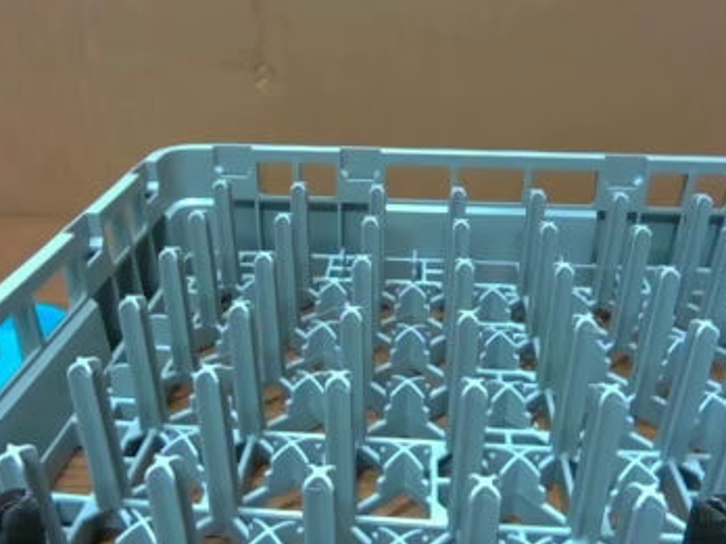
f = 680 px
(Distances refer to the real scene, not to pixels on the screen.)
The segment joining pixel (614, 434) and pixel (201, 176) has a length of 358 mm.
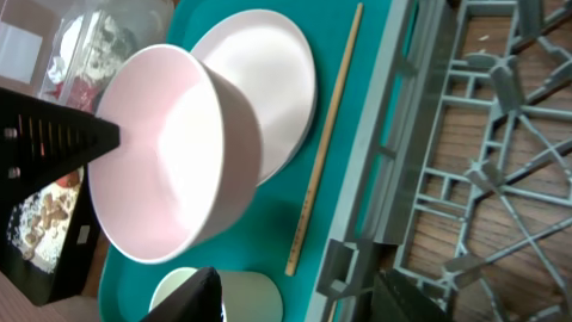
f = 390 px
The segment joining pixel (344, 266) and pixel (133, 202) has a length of 140 mm.
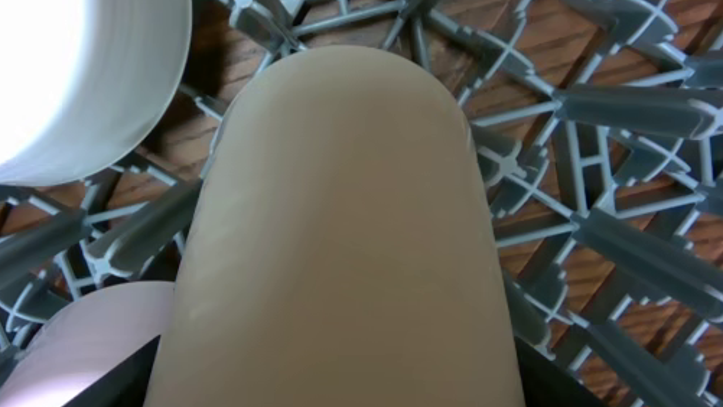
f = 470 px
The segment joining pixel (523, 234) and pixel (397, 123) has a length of 134 mm.
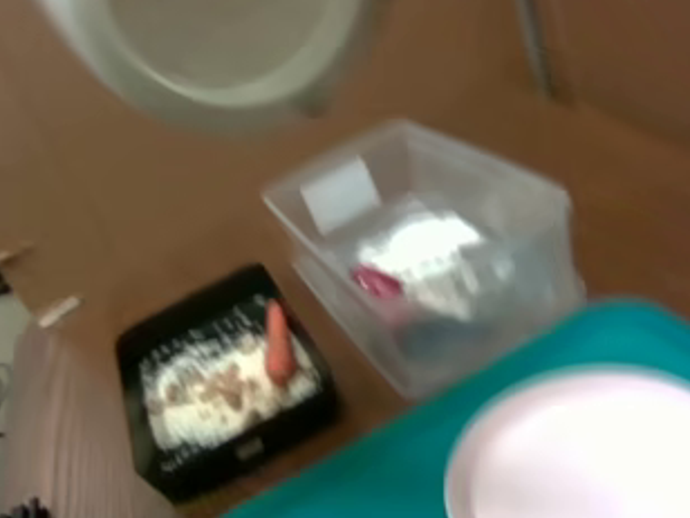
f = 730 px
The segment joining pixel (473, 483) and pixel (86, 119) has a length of 652 mm.
